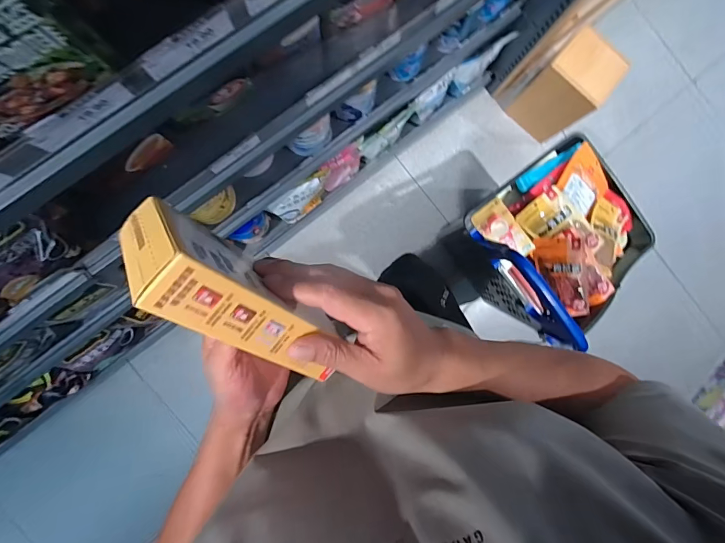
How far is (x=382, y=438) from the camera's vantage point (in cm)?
31.1

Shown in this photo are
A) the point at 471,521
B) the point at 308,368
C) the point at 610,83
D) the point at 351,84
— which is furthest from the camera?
the point at 610,83

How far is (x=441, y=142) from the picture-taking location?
1445 millimetres

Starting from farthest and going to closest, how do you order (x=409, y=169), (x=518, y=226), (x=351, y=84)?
1. (x=409, y=169)
2. (x=518, y=226)
3. (x=351, y=84)

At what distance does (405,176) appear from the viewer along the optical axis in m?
1.44

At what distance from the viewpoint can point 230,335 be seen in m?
0.25

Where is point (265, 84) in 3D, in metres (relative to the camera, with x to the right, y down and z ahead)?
(-0.181, -0.356, 0.740)

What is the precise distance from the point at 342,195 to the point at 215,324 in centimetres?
122.4

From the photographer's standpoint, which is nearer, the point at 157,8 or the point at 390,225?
the point at 157,8

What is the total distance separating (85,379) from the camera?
124.2 cm

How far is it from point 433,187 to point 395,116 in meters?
0.40

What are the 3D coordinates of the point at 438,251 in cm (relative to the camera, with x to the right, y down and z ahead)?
(29.9, -7.9, 149.1)

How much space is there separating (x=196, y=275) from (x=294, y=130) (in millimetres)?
608

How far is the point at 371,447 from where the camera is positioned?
1.027ft

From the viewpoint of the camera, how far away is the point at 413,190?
57.34 inches

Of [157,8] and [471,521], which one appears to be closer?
[471,521]

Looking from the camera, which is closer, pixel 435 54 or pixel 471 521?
pixel 471 521

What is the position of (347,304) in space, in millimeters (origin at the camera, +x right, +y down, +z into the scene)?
(-10, 22, 274)

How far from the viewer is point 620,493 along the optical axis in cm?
21.6

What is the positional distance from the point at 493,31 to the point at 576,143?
0.39 metres

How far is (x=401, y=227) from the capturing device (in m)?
1.47

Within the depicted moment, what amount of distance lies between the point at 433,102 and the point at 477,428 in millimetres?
1154

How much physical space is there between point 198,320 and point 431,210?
1.32 meters
